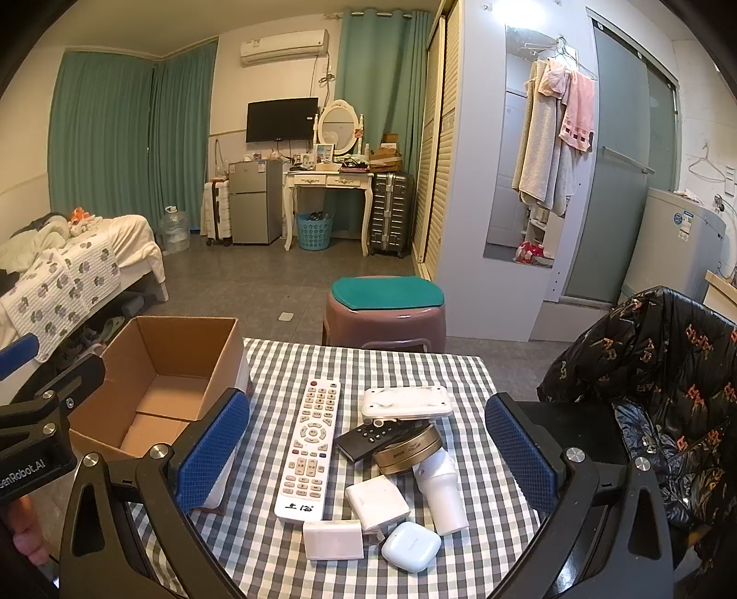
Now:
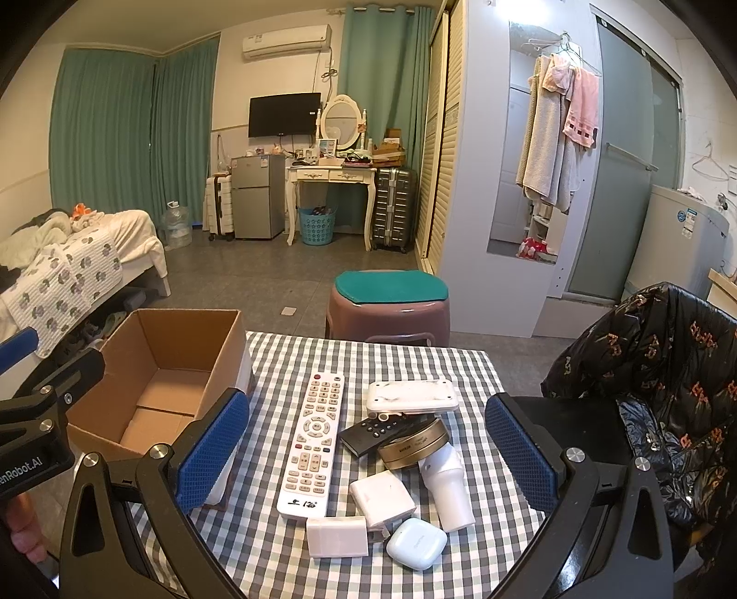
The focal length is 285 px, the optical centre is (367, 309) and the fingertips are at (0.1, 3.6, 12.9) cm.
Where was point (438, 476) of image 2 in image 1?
[432, 481]
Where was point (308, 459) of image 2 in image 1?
[305, 464]
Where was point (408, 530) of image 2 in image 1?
[403, 533]
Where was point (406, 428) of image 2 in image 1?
[400, 434]
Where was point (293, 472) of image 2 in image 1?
[290, 476]
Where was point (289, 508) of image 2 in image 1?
[286, 512]
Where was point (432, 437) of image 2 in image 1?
[425, 443]
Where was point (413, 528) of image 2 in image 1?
[408, 531]
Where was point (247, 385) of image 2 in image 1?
[245, 389]
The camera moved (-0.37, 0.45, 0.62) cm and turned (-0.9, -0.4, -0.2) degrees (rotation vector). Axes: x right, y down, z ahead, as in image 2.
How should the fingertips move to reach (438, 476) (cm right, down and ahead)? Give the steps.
Same point in image 1: (432, 481)
Lens distortion: too large to triangulate
Estimated depth: about 24.2 cm
Right of the camera: about 7.1 cm
Down from the camera: about 16.7 cm
From the fingertips = (right, down, depth) - fingertips = (7.1, 16.7, 24.2) - (0.1, 3.6, 12.9) = (7.0, 13.1, 11.3) cm
If I closed now, would that point be between the fingertips? no
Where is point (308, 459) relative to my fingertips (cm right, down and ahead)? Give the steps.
Same point in image 1: (305, 464)
Lens distortion: too large to triangulate
Estimated depth: about 27.0 cm
Right of the camera: about -6.4 cm
Down from the camera: about 16.2 cm
From the fingertips = (right, down, depth) - fingertips = (-6.4, 16.2, 27.0) - (0.1, 3.6, 12.9) = (-6.5, 12.6, 14.1) cm
If I closed now, would that point be between the fingertips? no
